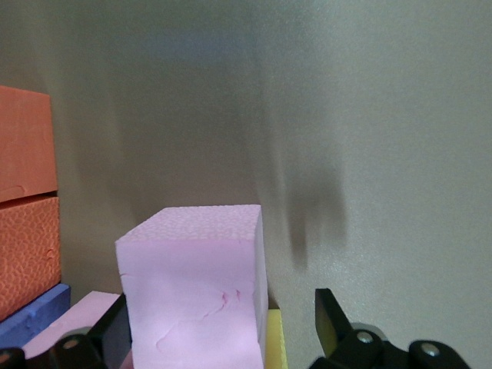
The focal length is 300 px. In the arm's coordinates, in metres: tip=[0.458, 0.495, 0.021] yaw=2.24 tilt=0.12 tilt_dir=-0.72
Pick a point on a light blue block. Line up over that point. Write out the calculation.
Light blue block: pixel (23, 326)
Going straight down, the gripper lands at: (228, 293)
Offset right in the image ≈ -0.113 m
Offset up in the image ≈ -0.017 m
Image right, in the arm's axes = (cos(yaw), sin(yaw)) = (cos(2.24), sin(2.24)) = (-0.620, 0.784)
Image up, in the arm's axes = (-sin(yaw), cos(yaw)) = (-0.784, -0.620)
Move = offset right · image right + offset up · image up = -0.113 · (-0.620, 0.784) + (-0.017) · (-0.784, -0.620) = (0.083, -0.078) m
New position = tip + move = (0.458, 0.495) + (0.083, -0.078) = (0.541, 0.417) m
Length of the move = √(0.083² + (-0.078)²) = 0.114 m
Already lined up (within 0.02 m)? 0.114 ≥ 0.02, so no
